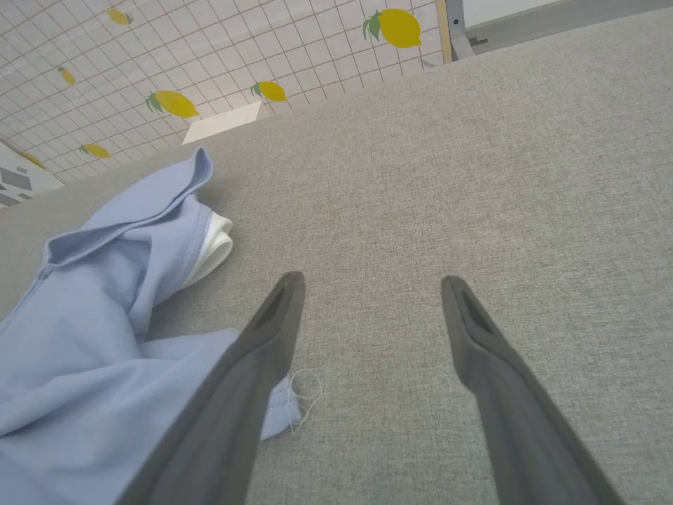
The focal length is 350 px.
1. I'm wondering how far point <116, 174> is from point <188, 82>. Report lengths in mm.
488 millimeters
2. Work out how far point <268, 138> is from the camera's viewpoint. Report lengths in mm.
342 millimeters
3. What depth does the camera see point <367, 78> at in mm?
752 millimeters
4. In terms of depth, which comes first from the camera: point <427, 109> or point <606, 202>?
point <606, 202>
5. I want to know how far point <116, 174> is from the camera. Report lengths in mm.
421 millimeters
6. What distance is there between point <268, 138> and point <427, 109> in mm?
154 millimeters
